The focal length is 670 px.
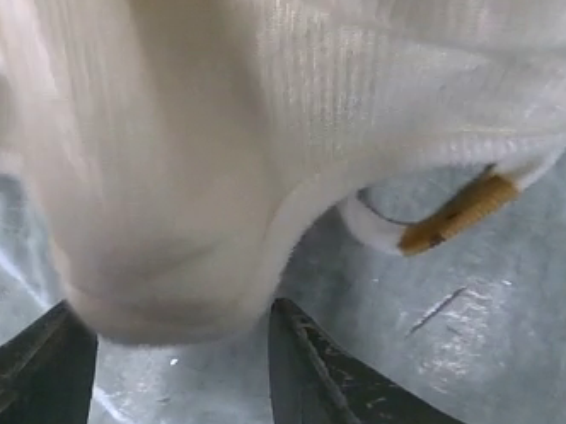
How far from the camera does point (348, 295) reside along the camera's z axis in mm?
182

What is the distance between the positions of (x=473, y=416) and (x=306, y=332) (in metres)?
0.085

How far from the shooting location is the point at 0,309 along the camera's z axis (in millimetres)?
190

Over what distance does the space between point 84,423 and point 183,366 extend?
57 mm

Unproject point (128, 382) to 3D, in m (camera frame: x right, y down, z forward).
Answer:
(-0.045, 0.049, 0.188)

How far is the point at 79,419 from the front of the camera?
0.126 m

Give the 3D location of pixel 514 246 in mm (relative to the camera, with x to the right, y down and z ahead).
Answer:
(59, 9, 178)

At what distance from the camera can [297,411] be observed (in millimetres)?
104

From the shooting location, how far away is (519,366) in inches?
7.08

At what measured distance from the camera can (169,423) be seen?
7.41 inches

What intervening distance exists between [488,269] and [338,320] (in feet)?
0.134

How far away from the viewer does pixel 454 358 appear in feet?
0.593

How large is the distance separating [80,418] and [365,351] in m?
0.083

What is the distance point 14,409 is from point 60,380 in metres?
0.025

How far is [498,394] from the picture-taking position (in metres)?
0.181

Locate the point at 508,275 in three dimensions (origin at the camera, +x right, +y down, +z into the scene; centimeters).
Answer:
(5.8, 1.6, 17.9)

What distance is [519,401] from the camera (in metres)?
0.180

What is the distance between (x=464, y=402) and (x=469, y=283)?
0.105 feet
